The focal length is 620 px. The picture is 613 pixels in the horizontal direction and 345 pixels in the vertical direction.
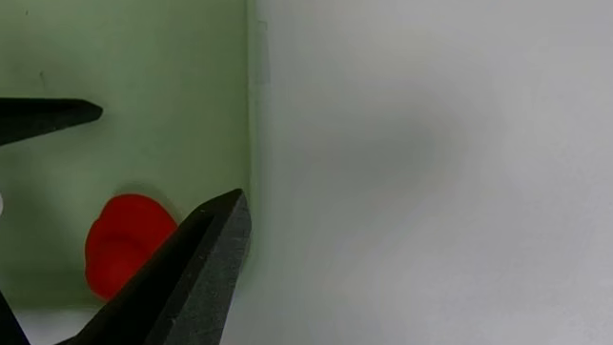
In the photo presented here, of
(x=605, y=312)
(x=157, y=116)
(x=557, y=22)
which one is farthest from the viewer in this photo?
(x=157, y=116)

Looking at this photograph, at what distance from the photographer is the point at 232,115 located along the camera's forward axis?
326 millimetres

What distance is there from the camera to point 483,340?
0.292 meters

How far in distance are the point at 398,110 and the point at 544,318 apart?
128 millimetres

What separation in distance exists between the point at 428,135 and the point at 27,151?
0.658 ft

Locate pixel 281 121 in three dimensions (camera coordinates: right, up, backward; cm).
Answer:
(-1.1, 2.5, -32.3)

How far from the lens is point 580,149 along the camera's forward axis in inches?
11.54

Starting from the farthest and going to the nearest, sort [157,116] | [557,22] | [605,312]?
1. [157,116]
2. [557,22]
3. [605,312]

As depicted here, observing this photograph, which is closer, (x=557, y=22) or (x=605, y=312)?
(x=605, y=312)

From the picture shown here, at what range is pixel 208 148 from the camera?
326mm

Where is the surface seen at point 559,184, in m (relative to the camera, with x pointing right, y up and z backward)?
(0.125, -0.005, -0.293)

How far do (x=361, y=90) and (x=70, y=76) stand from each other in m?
0.146

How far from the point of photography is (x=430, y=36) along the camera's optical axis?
0.314m

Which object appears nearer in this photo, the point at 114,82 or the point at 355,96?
the point at 355,96

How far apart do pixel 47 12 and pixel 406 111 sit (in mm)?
186

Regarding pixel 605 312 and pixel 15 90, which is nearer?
pixel 605 312

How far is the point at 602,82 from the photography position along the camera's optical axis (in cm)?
29.5

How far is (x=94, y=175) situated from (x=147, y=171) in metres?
0.026

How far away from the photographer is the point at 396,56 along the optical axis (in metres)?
0.316

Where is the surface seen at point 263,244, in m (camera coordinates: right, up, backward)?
(-0.020, -0.036, -0.318)

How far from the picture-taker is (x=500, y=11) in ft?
1.013

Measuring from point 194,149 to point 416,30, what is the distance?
0.125 m

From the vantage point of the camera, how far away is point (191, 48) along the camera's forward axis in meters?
0.334
